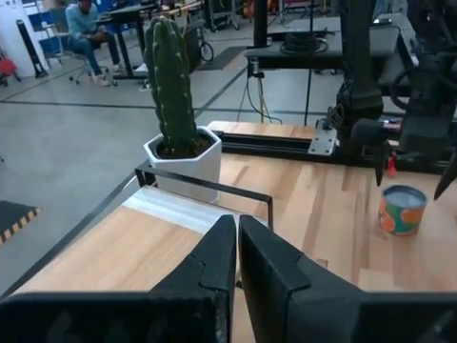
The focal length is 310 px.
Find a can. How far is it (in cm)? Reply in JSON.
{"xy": [403, 203], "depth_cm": 47.3}
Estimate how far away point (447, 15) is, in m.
0.369
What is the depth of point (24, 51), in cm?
535.0
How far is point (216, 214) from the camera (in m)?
0.374
